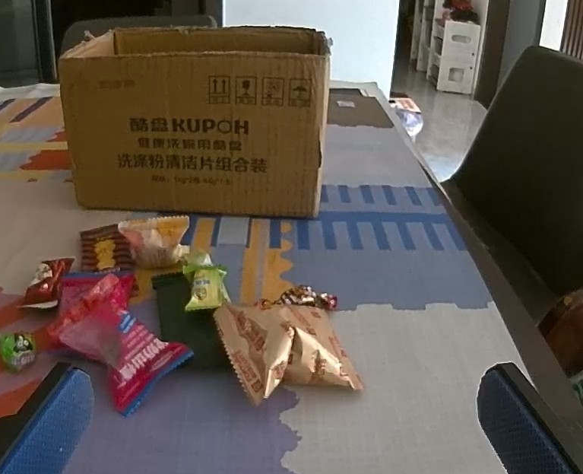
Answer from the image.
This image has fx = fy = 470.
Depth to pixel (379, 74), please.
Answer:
157 cm.
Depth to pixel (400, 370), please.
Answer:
28 cm.
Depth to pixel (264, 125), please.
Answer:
37 cm.
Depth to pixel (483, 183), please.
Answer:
88 cm.
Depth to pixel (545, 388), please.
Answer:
26 cm.
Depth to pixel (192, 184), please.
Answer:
41 cm.
